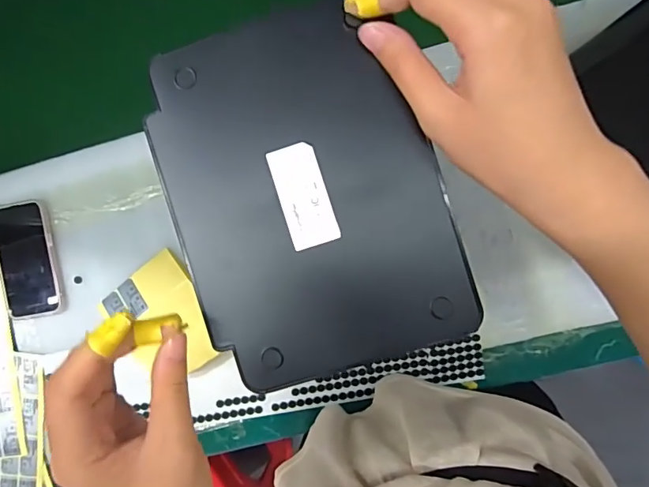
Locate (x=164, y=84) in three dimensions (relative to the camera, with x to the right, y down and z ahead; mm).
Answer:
(-85, -84, 250)

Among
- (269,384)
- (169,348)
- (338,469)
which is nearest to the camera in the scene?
(169,348)

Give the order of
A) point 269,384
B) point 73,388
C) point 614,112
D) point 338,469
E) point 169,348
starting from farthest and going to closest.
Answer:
point 614,112 → point 338,469 → point 269,384 → point 169,348 → point 73,388

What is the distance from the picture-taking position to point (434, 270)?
0.26 meters

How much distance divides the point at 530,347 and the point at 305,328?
1.495ft

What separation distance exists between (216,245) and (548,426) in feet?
1.30

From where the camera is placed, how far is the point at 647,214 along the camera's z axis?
0.826ft

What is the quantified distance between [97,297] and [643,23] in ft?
2.13

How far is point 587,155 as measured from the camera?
235 millimetres

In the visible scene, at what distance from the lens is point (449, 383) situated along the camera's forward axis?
61.3 cm

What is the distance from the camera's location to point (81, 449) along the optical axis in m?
0.19

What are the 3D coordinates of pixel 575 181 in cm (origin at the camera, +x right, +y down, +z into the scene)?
(11.4, -2.7, 23.7)

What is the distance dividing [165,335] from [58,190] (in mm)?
473

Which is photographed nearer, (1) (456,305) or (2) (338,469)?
(1) (456,305)

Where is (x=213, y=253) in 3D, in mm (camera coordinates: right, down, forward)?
(-61, 6, 253)

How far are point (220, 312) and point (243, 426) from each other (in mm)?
400

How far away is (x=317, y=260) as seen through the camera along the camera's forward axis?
256mm

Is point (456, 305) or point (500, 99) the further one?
point (456, 305)

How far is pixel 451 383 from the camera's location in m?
0.61

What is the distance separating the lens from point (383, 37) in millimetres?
247

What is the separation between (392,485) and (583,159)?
0.824 ft

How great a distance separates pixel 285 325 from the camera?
255 mm

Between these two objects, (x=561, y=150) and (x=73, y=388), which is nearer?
(x=73, y=388)
